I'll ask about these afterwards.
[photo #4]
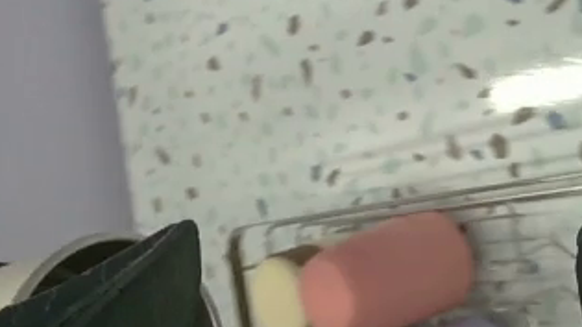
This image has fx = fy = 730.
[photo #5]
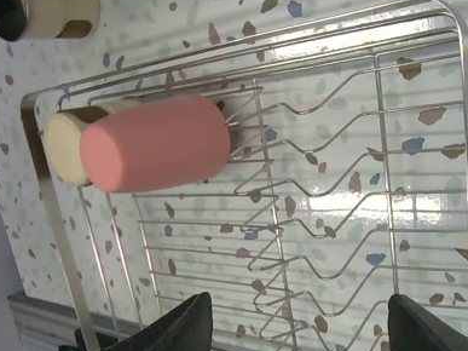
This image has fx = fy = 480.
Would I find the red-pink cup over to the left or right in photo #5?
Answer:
left
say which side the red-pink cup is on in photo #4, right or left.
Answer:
right
